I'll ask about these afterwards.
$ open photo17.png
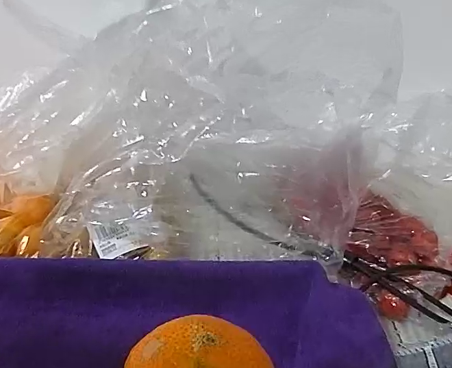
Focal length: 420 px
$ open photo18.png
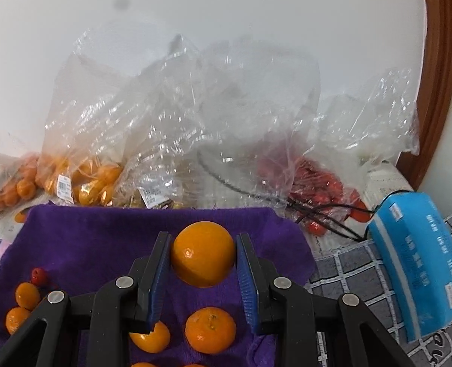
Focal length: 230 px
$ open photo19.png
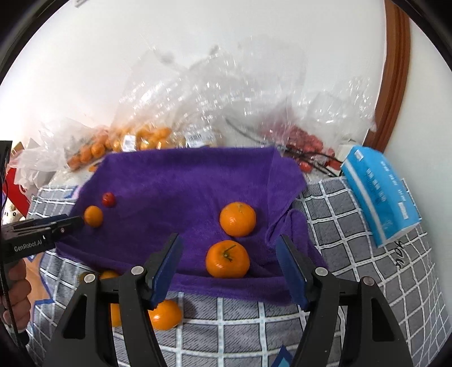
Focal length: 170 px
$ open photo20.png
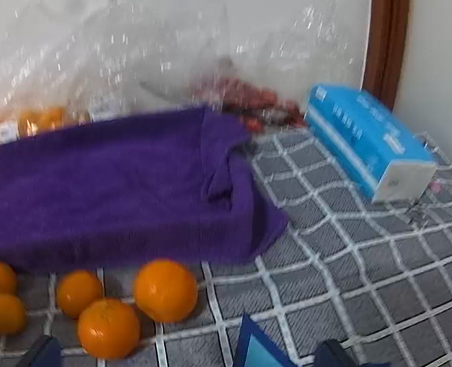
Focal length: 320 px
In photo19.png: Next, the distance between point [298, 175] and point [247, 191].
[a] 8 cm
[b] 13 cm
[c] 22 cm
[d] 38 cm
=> a
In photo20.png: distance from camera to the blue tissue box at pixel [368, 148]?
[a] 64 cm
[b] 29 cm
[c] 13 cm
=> b
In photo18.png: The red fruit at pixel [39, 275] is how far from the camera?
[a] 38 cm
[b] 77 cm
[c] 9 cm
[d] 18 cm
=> d
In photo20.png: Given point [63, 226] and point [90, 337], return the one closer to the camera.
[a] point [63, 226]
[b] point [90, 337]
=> b
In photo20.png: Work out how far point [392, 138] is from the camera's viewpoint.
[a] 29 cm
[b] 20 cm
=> a
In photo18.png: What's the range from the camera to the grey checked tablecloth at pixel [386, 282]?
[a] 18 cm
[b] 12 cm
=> a
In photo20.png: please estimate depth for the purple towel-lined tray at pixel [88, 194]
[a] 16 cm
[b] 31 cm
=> b
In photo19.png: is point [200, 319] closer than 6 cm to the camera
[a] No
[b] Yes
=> a
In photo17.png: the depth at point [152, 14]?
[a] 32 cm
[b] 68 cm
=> a
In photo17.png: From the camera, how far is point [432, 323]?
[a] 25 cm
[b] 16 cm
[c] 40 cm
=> a
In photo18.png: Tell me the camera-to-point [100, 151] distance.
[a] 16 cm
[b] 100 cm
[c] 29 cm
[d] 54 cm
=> c
